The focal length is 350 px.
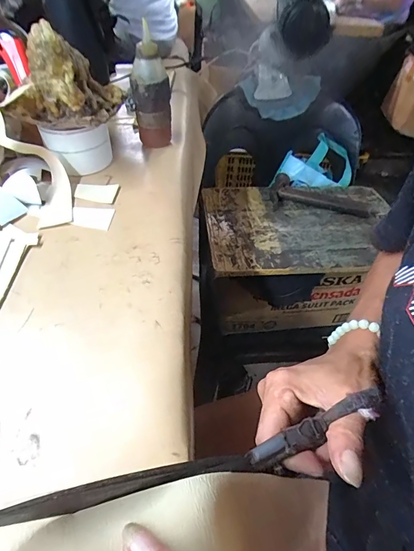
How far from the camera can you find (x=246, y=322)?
71.0 cm

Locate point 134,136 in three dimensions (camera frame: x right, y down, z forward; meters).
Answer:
(-0.114, -0.217, 0.546)

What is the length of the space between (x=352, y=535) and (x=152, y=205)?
0.378m

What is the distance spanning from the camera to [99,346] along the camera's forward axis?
287 millimetres

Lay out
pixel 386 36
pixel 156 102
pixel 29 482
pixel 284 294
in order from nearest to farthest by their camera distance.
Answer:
pixel 29 482
pixel 156 102
pixel 284 294
pixel 386 36

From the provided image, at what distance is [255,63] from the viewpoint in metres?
0.738

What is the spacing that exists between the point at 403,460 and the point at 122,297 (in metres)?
0.248

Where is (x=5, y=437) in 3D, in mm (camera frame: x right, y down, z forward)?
(-137, 110, 237)

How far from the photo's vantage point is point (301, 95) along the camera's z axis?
2.565 ft

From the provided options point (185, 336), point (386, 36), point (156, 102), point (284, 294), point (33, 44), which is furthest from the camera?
point (386, 36)

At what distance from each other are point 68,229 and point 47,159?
0.365 ft

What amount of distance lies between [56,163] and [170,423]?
0.354 meters

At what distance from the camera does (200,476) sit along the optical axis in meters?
0.174

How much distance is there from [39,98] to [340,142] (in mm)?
670

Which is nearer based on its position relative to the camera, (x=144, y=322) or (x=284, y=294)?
(x=144, y=322)

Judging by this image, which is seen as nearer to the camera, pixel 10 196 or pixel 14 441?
pixel 14 441

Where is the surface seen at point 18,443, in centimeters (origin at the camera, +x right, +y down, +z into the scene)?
(-12.7, 11.3, 23.6)

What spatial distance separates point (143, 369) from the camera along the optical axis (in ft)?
0.901

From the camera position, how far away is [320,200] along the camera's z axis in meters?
0.710

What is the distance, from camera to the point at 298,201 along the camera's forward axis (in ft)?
2.372

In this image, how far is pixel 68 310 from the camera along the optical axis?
12.27 inches

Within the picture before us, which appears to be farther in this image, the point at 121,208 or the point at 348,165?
the point at 348,165

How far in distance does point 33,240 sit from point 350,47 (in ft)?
5.740
